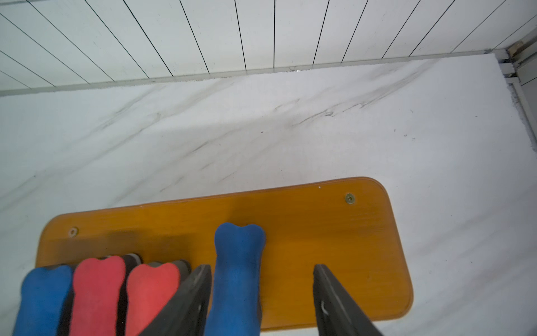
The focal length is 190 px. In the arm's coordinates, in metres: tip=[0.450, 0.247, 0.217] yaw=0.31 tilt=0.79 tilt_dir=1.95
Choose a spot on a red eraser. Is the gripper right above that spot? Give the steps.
Red eraser: at (99, 275)
Spot straight below the gripper: (267, 261)
Error right in the picture: about -0.121 m
Error up in the picture: about -0.010 m
Picture right, in the arm's axes = (cos(yaw), sin(yaw)) = (cos(0.31), sin(0.31)) = (0.952, 0.305)
Picture up, in the arm's axes = (-sin(yaw), cos(yaw)) = (-0.305, 0.952)
Move = error right * picture right + error up * picture up = -0.121 * (0.952, 0.305) + (-0.010) * (-0.305, 0.952) = (-0.112, -0.046) m
Target = tip + move = (0.450, 0.247) + (-0.112, -0.046) = (0.338, 0.201) m
Distance to move = sqrt((-0.112)^2 + (-0.046)^2) = 0.121 m
Lined up (within 0.02 m)? 0.121 >= 0.02, so no
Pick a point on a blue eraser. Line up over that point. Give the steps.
Blue eraser: at (45, 288)
Spot straight below the gripper: (267, 261)
Error right in the picture: about -0.159 m
Error up in the picture: about -0.018 m
Picture right, in the arm's axes = (cos(yaw), sin(yaw)) = (cos(0.31), sin(0.31)) = (0.952, 0.305)
Picture up, in the arm's axes = (-sin(yaw), cos(yaw)) = (-0.305, 0.952)
Move = error right * picture right + error up * picture up = -0.159 * (0.952, 0.305) + (-0.018) * (-0.305, 0.952) = (-0.146, -0.066) m
Target = tip + move = (0.450, 0.247) + (-0.146, -0.066) = (0.304, 0.181) m
Distance to move = sqrt((-0.146)^2 + (-0.066)^2) = 0.160 m
Lined up before moving (within 0.02 m)? 0.160 >= 0.02, so no
